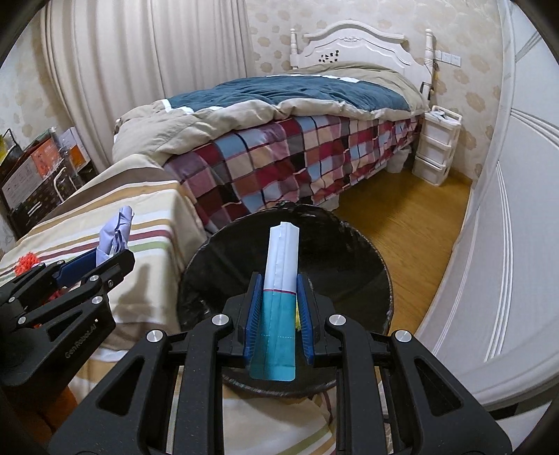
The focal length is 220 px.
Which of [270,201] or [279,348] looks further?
[270,201]

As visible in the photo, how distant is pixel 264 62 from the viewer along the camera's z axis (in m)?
2.021

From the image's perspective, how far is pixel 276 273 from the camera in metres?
0.117

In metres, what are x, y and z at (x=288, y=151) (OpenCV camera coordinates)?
(0.025, -0.221, 0.613)

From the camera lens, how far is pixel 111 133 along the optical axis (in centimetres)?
132.9

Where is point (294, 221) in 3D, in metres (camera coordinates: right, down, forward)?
(0.024, -0.008, 0.352)

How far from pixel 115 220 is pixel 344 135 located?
80.7 cm

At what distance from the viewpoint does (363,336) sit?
0.067 meters

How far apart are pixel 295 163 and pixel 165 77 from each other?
1.700m

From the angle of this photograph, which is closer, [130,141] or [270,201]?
[130,141]

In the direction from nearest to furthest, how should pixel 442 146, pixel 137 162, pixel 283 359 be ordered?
pixel 283 359
pixel 137 162
pixel 442 146

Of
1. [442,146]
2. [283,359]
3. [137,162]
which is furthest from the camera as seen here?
[442,146]

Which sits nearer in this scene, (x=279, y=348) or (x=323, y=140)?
(x=279, y=348)

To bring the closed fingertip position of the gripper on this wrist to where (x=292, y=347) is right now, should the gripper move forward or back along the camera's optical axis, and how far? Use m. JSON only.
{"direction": "back", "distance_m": 0.032}

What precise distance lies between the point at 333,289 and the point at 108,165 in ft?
6.844

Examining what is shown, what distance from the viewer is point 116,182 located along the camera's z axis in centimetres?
30.3

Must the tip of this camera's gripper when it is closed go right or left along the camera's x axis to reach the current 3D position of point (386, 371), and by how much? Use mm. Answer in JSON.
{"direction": "right", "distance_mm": 39}

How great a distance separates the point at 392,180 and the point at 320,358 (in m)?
1.613

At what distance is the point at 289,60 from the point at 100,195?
257.0 cm

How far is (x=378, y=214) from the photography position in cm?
115.8

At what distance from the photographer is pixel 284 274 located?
116 millimetres

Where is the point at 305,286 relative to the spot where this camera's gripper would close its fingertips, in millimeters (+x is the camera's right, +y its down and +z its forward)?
(11, -7, -25)

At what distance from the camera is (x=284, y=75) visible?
1.660m

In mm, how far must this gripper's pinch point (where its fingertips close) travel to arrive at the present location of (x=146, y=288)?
134

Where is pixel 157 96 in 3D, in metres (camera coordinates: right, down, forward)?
(-1.109, -1.165, 1.447)

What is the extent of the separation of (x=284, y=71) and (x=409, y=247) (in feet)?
7.676

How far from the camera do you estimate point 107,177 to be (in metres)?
0.302
